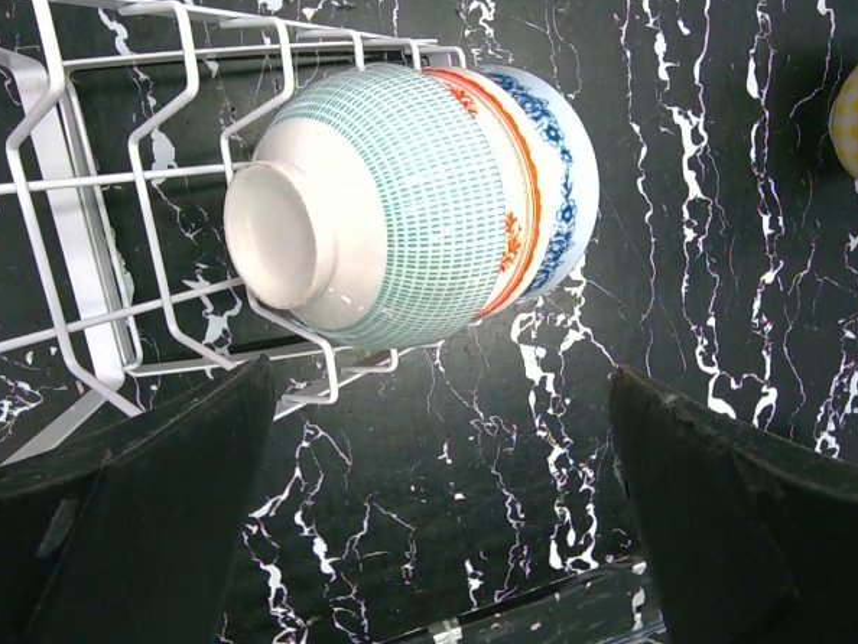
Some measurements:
Straight-line range from the fingertips to the rack located at x=81, y=139: 0.24 m.
